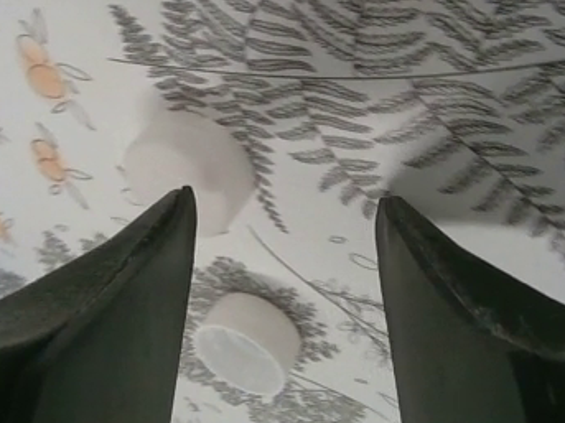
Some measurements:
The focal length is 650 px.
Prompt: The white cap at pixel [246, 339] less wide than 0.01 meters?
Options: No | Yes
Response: No

